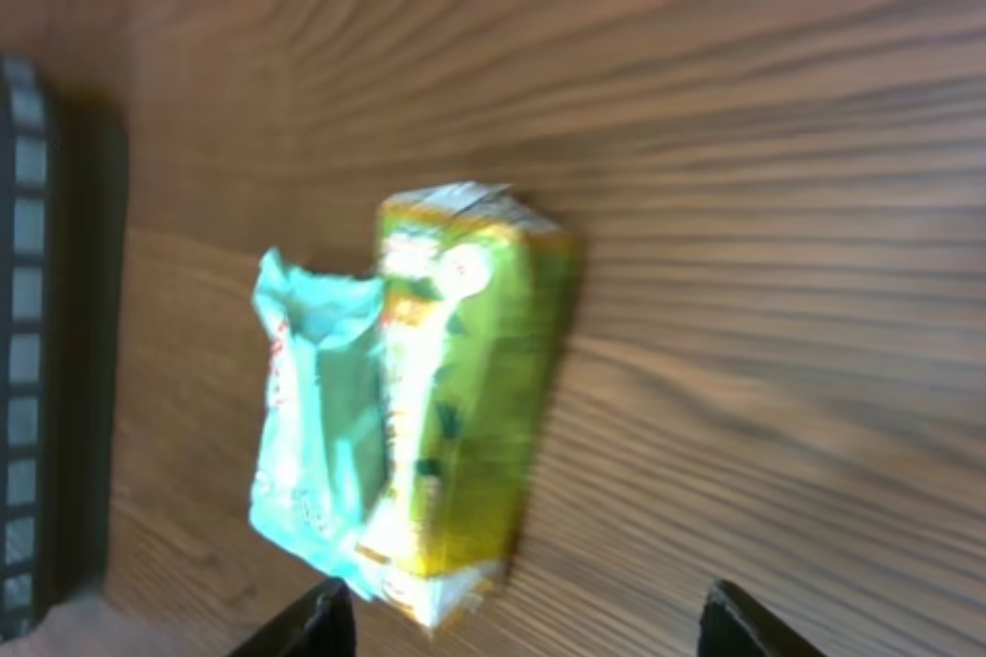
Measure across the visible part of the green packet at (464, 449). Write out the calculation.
Real size ~ 13.4 cm
Edge pixels: (455, 609), (481, 187)
Size in the image = sqrt((481 - 455)**2 + (609 - 187)**2) = 423 px
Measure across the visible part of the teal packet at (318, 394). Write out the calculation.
Real size ~ 11.7 cm
Edge pixels: (317, 567), (320, 275)
Size in the image = sqrt((320 - 317)**2 + (567 - 275)**2) = 292 px
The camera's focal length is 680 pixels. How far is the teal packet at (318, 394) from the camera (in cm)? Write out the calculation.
Depth = focal length * real size / size in the image = 680 * 11.7 / 292 = 27.2 cm
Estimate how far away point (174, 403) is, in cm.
37.9
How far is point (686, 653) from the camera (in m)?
0.204
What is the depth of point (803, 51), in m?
0.176
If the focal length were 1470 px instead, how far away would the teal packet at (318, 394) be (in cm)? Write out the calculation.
Depth = focal length * real size / size in the image = 1470 * 11.7 / 292 = 58.9 cm
